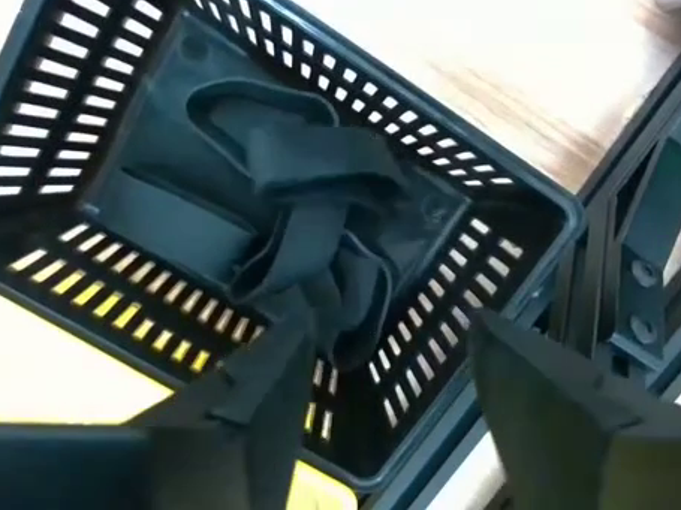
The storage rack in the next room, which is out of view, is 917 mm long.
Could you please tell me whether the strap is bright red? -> No, the strap is actually dark, close to black or dark grey.
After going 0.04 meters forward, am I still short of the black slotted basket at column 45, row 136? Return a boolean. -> true
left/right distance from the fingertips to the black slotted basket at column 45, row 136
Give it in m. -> left: 0.104 meters
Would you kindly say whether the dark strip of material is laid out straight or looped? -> It is loosely looped and folded over itself.
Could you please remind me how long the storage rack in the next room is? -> 917 mm
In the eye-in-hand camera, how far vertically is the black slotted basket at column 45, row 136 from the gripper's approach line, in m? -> up: 0.034 meters
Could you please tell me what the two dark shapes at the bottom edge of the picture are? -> The gripper's fingers
